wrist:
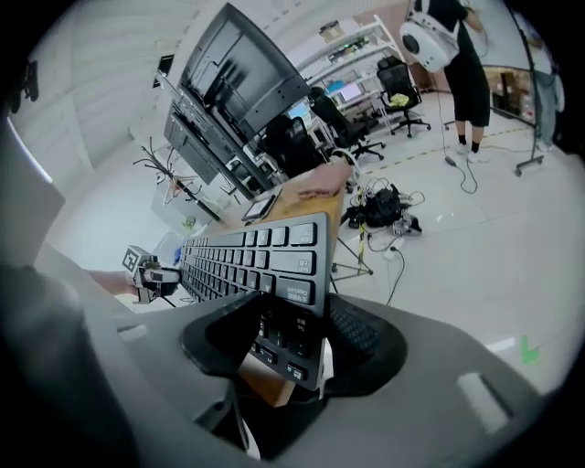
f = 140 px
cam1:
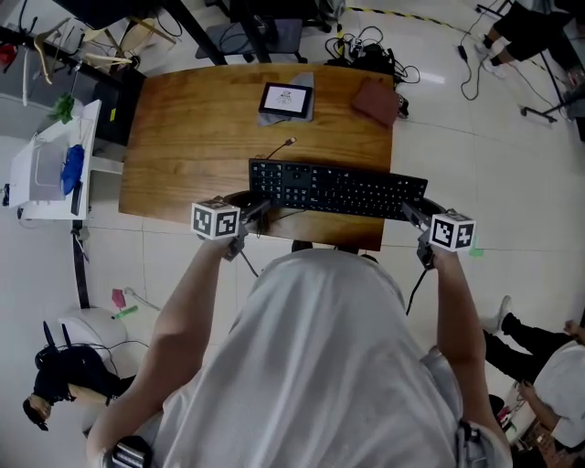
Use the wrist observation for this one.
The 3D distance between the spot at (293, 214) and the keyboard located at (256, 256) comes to 26.9 centimeters.
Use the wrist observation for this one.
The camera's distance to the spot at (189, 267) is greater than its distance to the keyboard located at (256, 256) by 9.6 centimeters.
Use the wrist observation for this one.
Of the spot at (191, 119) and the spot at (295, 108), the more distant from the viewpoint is the spot at (295, 108).
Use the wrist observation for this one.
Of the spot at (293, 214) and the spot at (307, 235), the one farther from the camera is the spot at (293, 214).
